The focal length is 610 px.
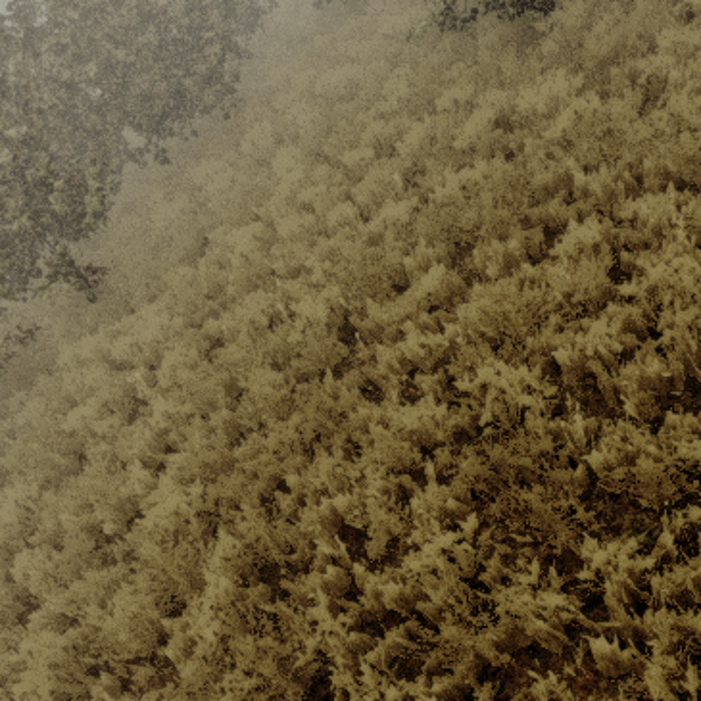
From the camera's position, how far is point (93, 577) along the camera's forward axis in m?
5.39

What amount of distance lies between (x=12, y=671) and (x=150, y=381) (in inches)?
159

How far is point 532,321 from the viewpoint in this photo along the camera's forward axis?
5536 mm

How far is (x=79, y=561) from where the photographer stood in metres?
5.81

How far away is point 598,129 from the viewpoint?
6.65 metres

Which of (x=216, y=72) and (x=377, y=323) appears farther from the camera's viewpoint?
(x=216, y=72)

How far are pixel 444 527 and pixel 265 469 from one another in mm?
1934

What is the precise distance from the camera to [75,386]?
8641 mm

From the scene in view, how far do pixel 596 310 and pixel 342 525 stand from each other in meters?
2.79

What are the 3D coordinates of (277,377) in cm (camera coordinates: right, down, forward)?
(-76, 28, 611)

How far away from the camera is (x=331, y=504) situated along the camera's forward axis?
5.00 m

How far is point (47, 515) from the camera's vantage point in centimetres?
655

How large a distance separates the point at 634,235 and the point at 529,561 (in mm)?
3055

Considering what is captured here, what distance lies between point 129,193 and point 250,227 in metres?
6.09

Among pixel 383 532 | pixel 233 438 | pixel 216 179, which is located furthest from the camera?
pixel 216 179

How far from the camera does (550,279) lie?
5.30m

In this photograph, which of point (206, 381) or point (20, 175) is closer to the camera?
point (206, 381)

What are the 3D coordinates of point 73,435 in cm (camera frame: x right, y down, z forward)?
(-362, 111, 757)

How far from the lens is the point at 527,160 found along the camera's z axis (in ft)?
24.8

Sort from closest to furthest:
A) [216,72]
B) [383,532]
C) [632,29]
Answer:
1. [383,532]
2. [632,29]
3. [216,72]

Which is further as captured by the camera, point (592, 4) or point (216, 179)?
point (216, 179)

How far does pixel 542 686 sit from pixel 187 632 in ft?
8.77

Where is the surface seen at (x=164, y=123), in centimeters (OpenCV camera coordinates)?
(-430, -512, 1383)
